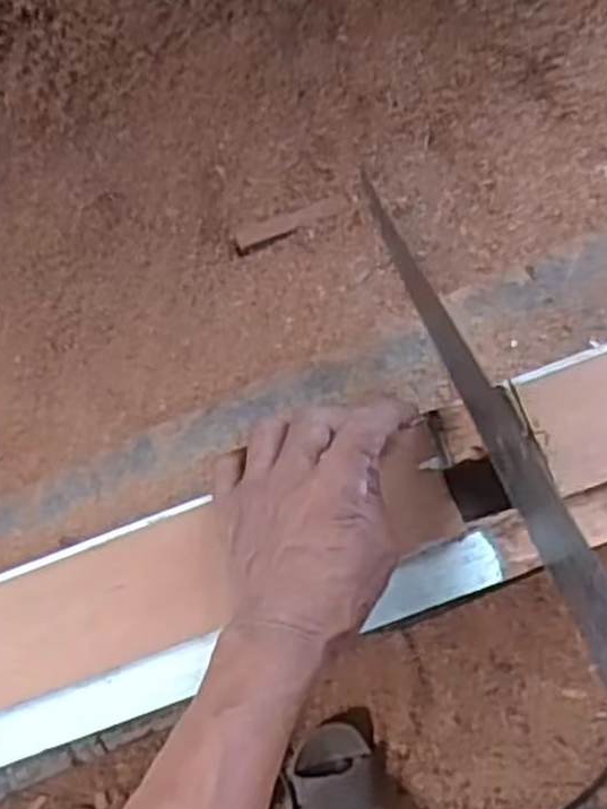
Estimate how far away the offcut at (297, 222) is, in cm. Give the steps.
Opposite edges: (234, 245), (343, 197)
True size ≈ 11.3 cm
Size in the image = √((343 − 234)² + (245 − 197)²) = 119 px
Focal length ≈ 870 px
Distance = focal length × true size ÷ size in the image = 870 × 11.3 ÷ 119 = 82.6 cm
